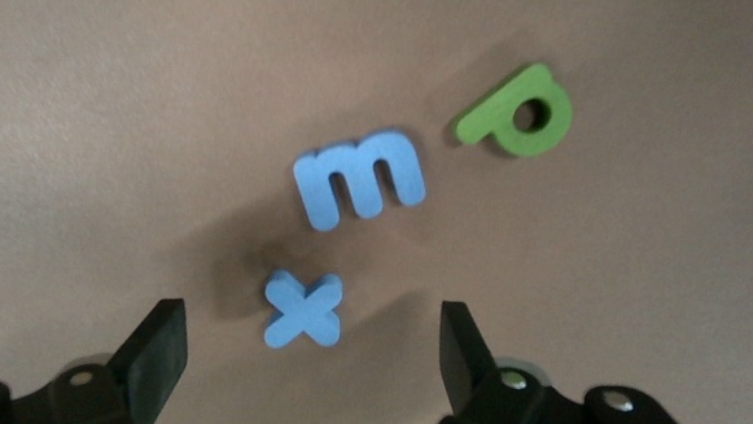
Input: If the blue letter located at <353, 160> slid steadily leftward across the picture while the small green letter located at <530, 87> stayed put, would their side-to-side gap shrink at first?
Output: No.
Input: With only leftward moves allowed in the camera's view, which of the small green letter located at <530, 87> or the blue letter located at <353, 160> should be moved to close the gap between them?
Output: The small green letter.
Input: If you cropped rows off the top of the photo one at a time, which of the small green letter located at <530, 87> or the blue letter located at <353, 160> would disappear first?
Output: The small green letter.
Input: Trimming the image upward from its lower edge, which of the small green letter located at <530, 87> or the blue letter located at <353, 160> is the first to be trimmed off?
Output: The blue letter.
